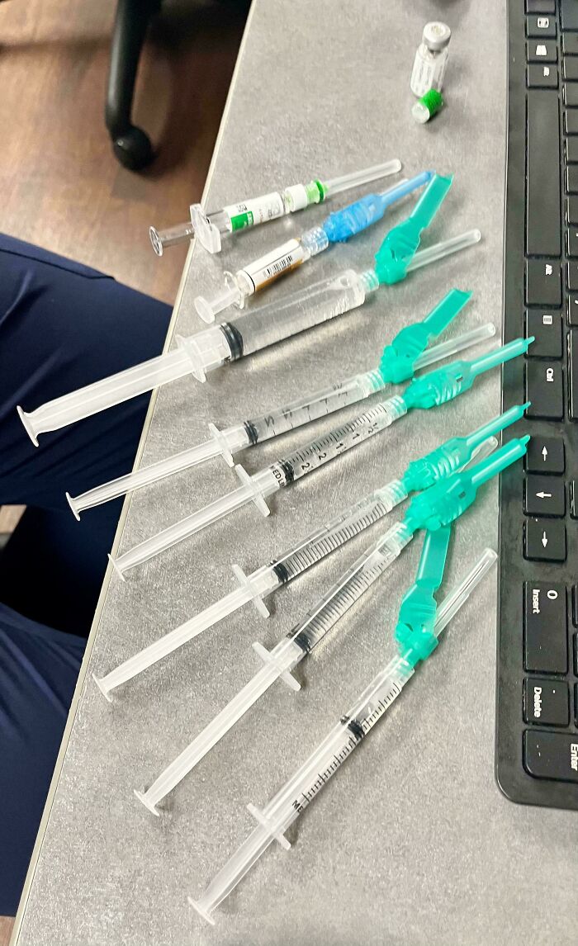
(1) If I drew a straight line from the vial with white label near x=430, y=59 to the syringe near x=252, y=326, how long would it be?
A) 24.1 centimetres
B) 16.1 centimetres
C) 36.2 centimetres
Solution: B) 16.1 centimetres
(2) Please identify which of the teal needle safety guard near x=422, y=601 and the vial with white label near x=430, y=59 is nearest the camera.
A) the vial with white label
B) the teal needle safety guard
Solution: B) the teal needle safety guard
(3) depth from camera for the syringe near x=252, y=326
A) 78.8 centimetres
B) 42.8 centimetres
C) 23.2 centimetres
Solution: B) 42.8 centimetres
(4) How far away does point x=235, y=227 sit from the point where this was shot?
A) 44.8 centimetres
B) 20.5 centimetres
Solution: A) 44.8 centimetres
